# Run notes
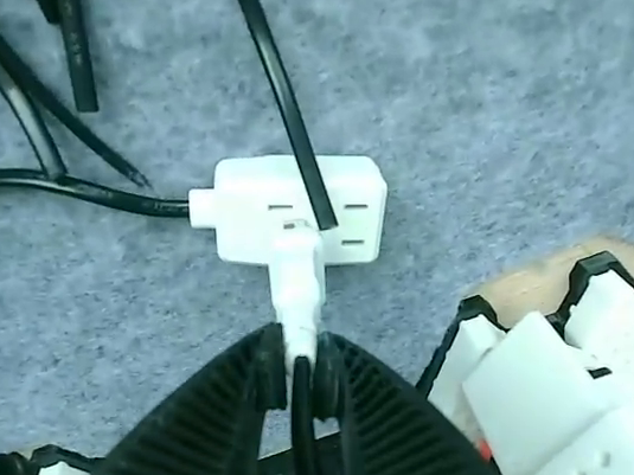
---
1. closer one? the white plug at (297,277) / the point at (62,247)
That's the white plug at (297,277).
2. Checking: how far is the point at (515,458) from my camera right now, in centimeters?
It's 16.2 cm away.
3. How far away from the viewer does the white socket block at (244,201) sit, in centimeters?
About 15.2 cm from the camera.
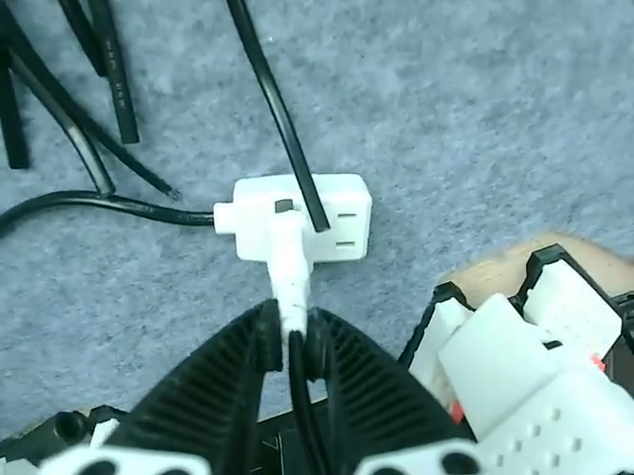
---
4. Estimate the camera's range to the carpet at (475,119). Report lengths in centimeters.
Close to 16.9 cm.
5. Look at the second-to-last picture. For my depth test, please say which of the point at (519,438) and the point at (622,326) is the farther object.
The point at (622,326).
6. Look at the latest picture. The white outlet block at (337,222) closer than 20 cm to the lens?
yes
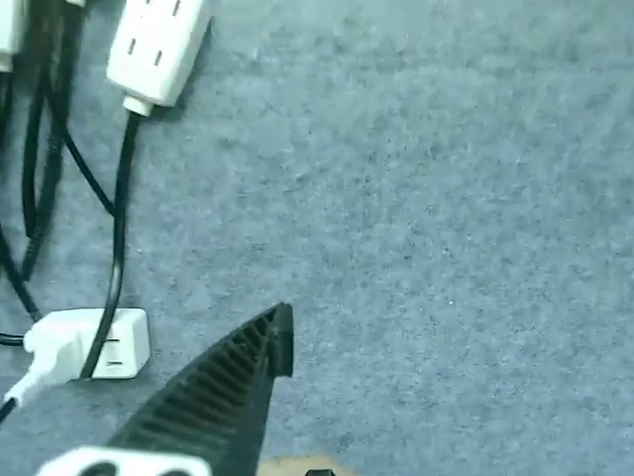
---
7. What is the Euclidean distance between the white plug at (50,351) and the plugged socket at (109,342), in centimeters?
approx 2.5 cm
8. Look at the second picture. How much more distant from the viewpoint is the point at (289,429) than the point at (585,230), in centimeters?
Roughly 3.1 cm.
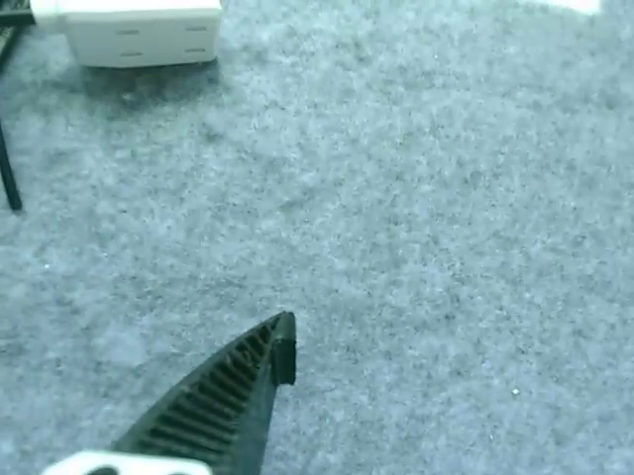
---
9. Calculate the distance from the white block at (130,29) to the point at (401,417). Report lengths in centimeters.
roughly 15.5 cm
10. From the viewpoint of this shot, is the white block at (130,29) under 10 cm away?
no
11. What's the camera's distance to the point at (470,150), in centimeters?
The point at (470,150) sits about 17.6 cm away.
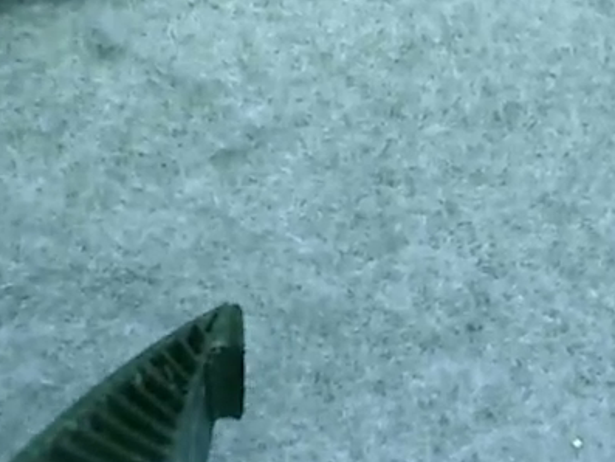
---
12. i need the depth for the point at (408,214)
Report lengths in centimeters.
The point at (408,214) sits about 16.6 cm away.
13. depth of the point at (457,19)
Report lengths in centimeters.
Approximately 18.0 cm.
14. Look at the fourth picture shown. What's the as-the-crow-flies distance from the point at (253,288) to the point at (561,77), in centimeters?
About 15.7 cm, straight-line.
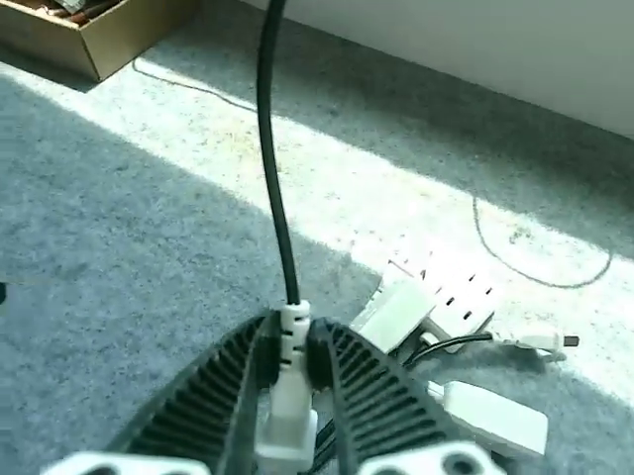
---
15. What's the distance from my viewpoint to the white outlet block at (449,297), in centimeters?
Approximately 25.5 cm.
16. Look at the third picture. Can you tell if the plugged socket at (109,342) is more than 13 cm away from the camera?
yes
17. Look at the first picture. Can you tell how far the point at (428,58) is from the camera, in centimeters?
Roughly 15.4 cm.
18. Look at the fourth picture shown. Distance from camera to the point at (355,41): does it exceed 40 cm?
no
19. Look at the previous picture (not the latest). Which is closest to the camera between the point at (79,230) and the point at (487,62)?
The point at (79,230) is nearer the lens.
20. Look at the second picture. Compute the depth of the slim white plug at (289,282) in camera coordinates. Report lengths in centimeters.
Approximately 13.6 cm.
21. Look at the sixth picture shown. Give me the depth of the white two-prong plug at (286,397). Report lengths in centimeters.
Estimated at 11.7 cm.
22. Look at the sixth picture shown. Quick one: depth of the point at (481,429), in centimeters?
The depth is 21.3 cm.
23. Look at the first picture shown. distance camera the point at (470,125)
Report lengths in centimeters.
Estimated at 16.6 cm.
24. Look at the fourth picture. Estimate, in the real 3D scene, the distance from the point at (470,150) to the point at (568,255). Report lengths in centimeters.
Close to 5.5 cm.
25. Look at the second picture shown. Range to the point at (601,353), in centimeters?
The point at (601,353) sits about 21.5 cm away.
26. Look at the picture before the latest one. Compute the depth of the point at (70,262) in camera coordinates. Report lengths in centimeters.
14.9 cm from the camera.
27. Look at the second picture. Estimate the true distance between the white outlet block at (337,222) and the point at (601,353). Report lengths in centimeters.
Best guess: 15.1 cm.
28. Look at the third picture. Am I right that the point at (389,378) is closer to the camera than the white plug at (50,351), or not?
no
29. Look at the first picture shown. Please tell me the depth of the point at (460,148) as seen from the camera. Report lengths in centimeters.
Around 16.9 cm.
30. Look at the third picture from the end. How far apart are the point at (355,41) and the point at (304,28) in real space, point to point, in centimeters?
About 2.1 cm.
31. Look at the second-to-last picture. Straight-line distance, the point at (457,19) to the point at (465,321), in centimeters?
About 7.8 cm.
